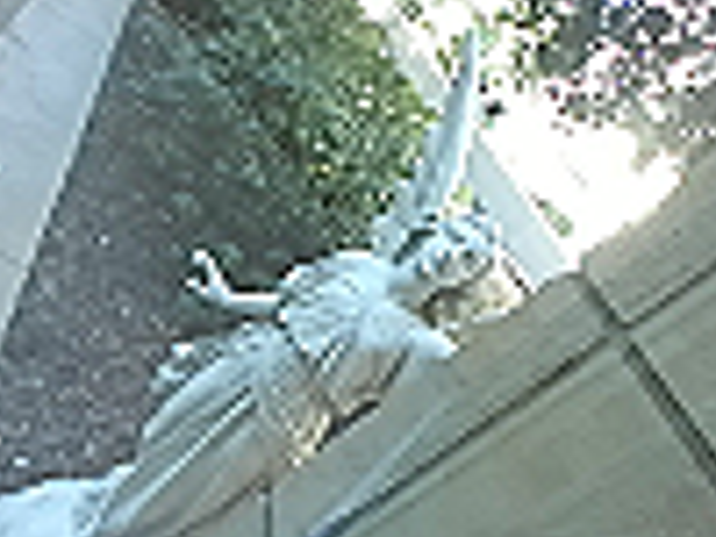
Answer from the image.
Q: I need the actual distance from the surface at <168, 504> to the surface at <289, 340>, not the on-screen one. No need to be exact.
A: Roughly 37 centimetres.
Q: Tell me the distance between the camera and the surface at <268, 440>. No need to be exact.
A: Roughly 109 centimetres.
Q: What's the range from the camera to the surface at <103, 526>? No need to be exact.
A: Roughly 124 centimetres.
Q: Depth reading at the surface at <182, 433>? No need to be exact.
A: Roughly 114 centimetres.
Q: From this vantage point, how far off is the surface at <204, 490>? No need to be exact.
A: Roughly 112 centimetres.
Q: How far is it from the surface at <182, 433> over to the surface at <204, 490>? No need to be exact.
A: Roughly 10 centimetres.
